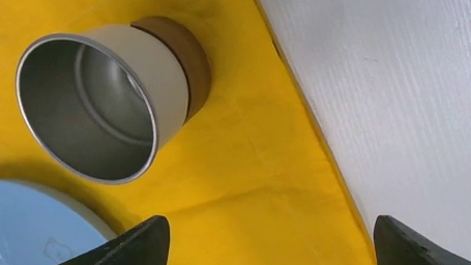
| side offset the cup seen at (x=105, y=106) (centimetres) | 11 to the left |
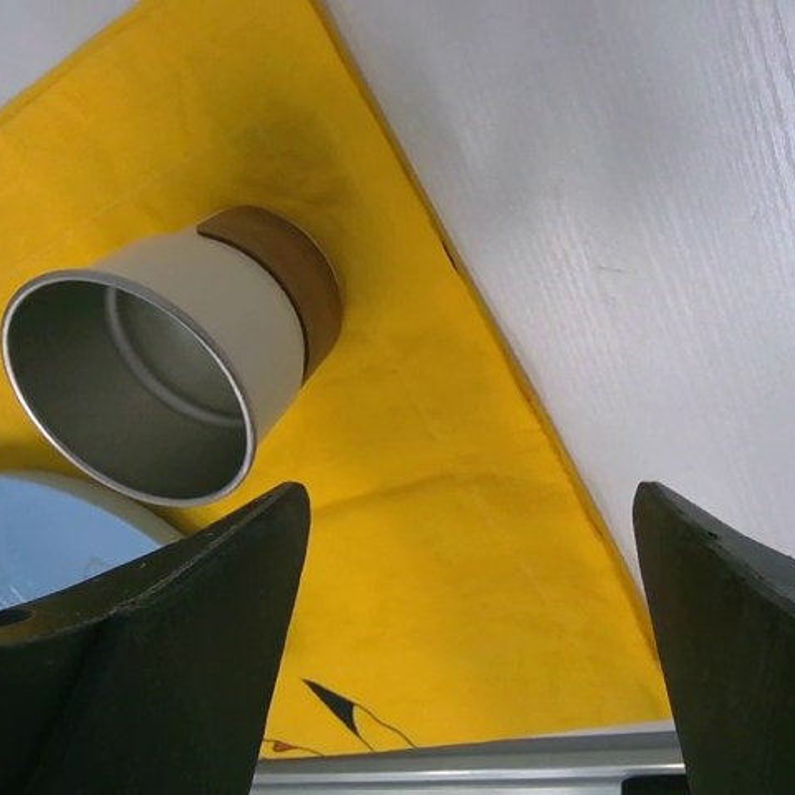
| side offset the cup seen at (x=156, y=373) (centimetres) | 12 to the left |
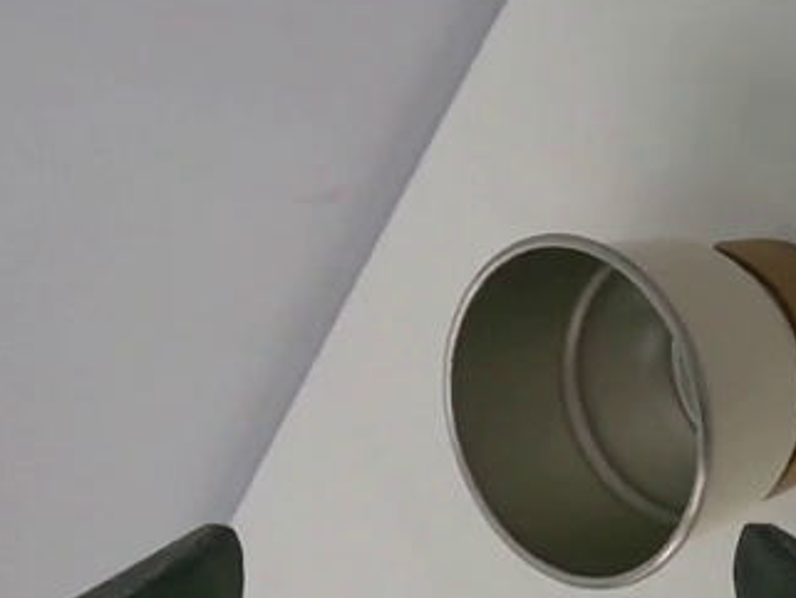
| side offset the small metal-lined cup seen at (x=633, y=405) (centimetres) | 4 to the right |
